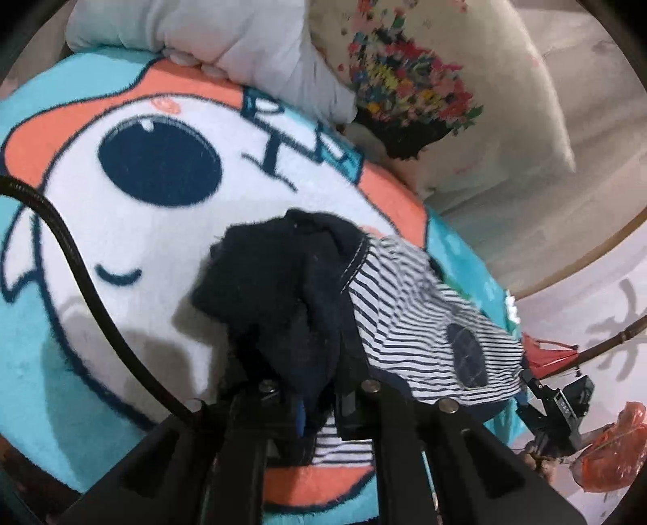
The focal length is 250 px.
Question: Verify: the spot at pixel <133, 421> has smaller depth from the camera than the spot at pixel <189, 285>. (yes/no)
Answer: yes

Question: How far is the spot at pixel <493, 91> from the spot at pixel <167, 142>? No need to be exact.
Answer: about 298 millimeters

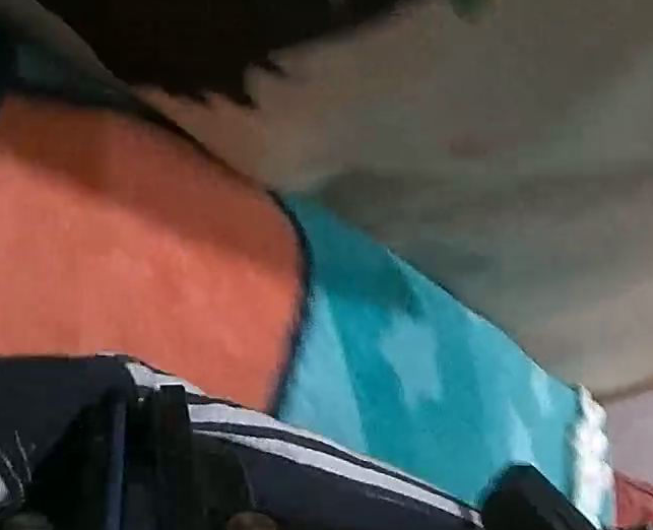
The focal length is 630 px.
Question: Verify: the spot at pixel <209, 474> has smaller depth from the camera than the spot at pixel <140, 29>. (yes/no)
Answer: yes

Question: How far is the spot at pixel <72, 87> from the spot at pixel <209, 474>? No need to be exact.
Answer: about 129 millimeters

